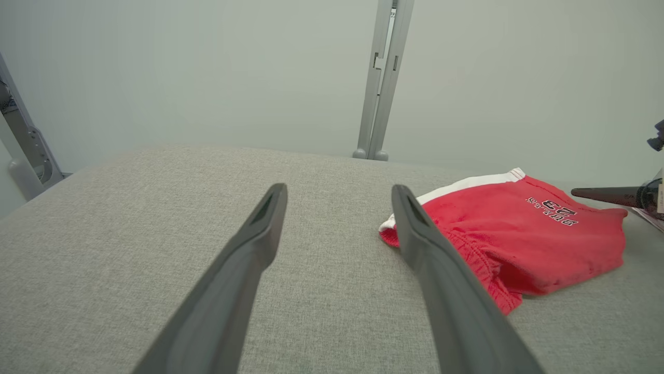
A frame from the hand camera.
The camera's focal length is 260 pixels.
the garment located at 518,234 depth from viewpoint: 22.0 cm
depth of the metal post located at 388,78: 65.5 cm
